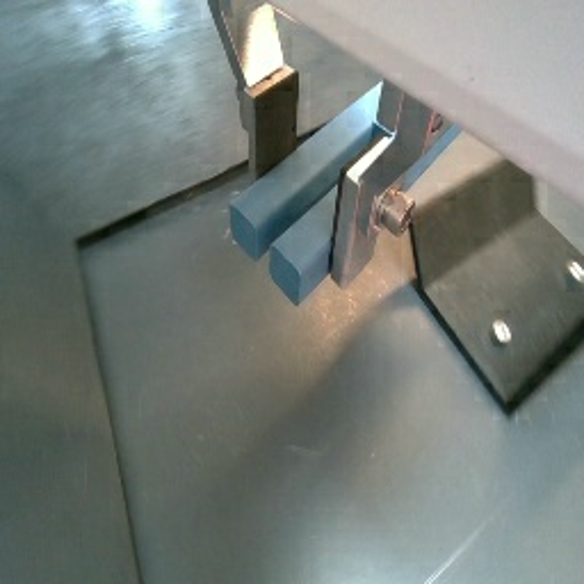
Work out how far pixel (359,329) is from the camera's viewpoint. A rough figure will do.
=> 238 millimetres
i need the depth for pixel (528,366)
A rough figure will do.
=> 218 millimetres
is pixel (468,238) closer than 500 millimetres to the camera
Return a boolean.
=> true
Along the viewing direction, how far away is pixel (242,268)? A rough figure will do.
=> 261 millimetres
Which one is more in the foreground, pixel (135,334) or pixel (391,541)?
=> pixel (391,541)
